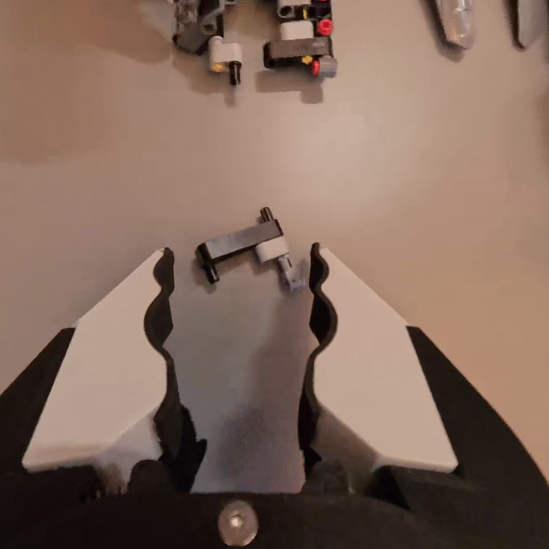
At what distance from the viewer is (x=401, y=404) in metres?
0.074

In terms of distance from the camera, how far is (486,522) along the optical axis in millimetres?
56

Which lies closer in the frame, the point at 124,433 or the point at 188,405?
the point at 124,433

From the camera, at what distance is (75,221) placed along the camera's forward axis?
0.156 meters

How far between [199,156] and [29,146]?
8.1 centimetres

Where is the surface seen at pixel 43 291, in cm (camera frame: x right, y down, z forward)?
(-10.8, 0.8, 15.1)

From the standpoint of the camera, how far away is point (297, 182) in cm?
16.8

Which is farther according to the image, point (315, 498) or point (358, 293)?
point (358, 293)

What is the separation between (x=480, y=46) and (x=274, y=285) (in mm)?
154

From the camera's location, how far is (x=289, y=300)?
162 mm

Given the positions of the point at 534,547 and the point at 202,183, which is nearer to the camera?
the point at 534,547

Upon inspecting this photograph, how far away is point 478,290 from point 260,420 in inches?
4.59

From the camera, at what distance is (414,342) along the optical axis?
0.295ft

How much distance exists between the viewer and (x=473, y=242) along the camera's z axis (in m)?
0.172

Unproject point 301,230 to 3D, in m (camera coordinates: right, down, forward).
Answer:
(0.012, -0.020, 0.166)

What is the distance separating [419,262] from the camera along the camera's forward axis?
0.555 ft

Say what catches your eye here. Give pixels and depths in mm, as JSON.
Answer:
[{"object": "grey connector", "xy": [246, 245], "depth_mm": 154}]

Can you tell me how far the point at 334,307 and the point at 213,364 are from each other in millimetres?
79
